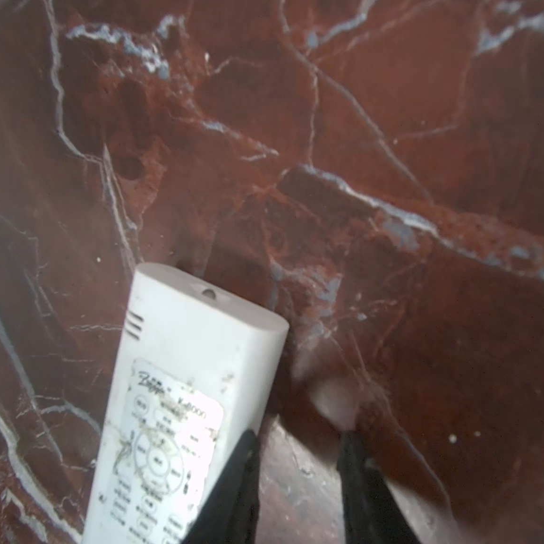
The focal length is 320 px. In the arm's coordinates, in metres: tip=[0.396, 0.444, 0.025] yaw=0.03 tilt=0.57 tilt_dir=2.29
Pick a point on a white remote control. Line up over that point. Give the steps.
White remote control: pixel (201, 342)
Going straight down, the gripper lands at: (303, 427)
Gap right in the picture: about -0.024 m
Gap up in the picture: about 0.029 m
Picture right, in the arm's axes = (cos(yaw), sin(yaw)) = (cos(0.03), sin(0.03)) = (1.000, 0.030)
Picture up, in the arm's axes = (-sin(yaw), cos(yaw)) = (-0.030, 1.000)
Move = gap right * picture right + gap up * picture up = -0.024 * (1.000, 0.030) + 0.029 * (-0.030, 1.000) = (-0.025, 0.028) m
Goal = tip + move = (0.396, 0.444) + (-0.025, 0.028) = (0.371, 0.472) m
Distance to move = sqrt((-0.025)^2 + 0.028^2) = 0.038 m
Lined up already (within 0.02 m)? 0.038 >= 0.02, so no
